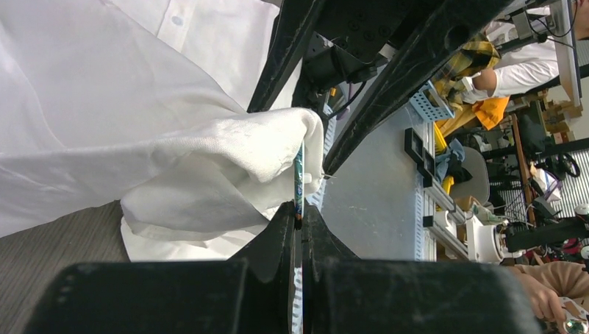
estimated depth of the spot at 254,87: 0.46 meters
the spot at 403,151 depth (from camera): 0.81 meters
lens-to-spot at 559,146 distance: 3.41 meters
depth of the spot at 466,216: 0.98 meters
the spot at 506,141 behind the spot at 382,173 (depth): 2.54 meters
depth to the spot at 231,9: 0.47 meters
